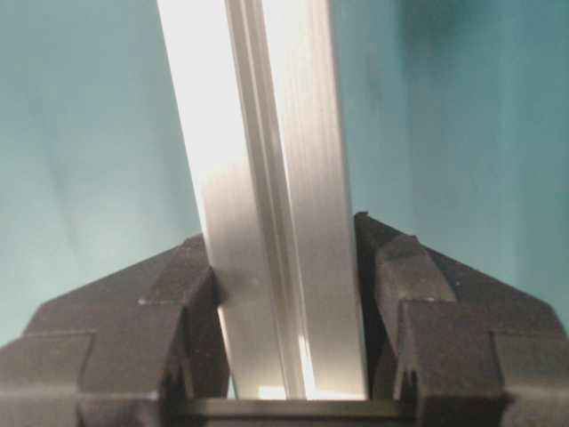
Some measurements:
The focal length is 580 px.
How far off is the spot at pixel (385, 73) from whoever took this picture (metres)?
roughly 0.332 metres
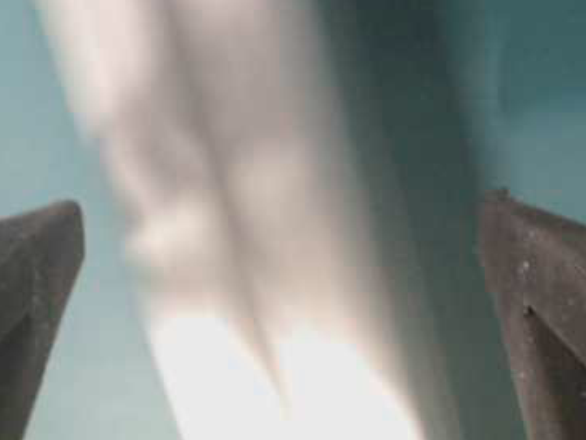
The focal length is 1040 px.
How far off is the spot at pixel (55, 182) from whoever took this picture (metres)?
roughly 0.208 metres
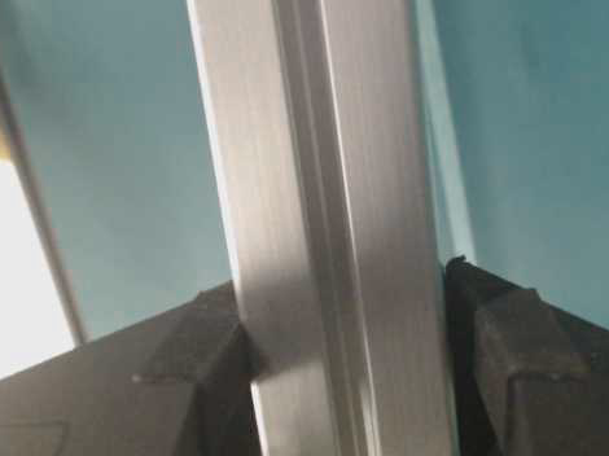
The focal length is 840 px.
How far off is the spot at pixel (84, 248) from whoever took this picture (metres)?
roughly 0.578 metres
